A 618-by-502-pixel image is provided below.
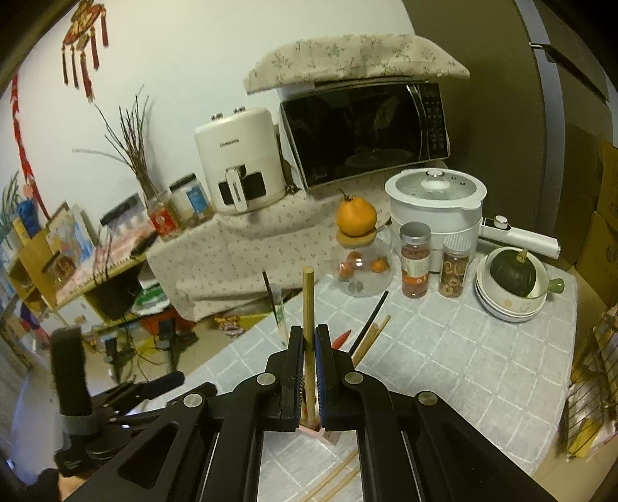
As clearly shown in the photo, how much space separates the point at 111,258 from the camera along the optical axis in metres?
0.693

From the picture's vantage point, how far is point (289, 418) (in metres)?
0.063

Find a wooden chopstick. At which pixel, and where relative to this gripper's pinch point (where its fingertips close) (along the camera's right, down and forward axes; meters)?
(308, 301), offset (-0.002, -0.021, -0.002)

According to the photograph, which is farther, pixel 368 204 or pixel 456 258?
pixel 368 204

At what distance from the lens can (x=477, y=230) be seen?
412mm

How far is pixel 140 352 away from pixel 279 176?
101.5 centimetres

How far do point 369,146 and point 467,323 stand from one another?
1.552 feet

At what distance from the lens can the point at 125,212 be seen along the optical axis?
80.3cm

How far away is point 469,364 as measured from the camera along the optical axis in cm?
31.1

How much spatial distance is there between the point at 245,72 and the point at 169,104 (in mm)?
309

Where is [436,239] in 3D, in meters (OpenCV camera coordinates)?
(0.246, -0.062, 0.419)

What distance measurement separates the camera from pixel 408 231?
15.44 inches

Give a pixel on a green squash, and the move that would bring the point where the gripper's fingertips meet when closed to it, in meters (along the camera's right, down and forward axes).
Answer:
(510, 278), offset (0.345, -0.025, 0.177)

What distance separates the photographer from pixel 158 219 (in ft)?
2.042

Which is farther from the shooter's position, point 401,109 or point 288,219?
point 288,219

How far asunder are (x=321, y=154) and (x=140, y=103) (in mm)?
774

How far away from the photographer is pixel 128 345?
884mm

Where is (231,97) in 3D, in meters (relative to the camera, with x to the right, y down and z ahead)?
(-0.282, -0.621, 0.646)

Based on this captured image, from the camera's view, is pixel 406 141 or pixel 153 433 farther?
pixel 406 141
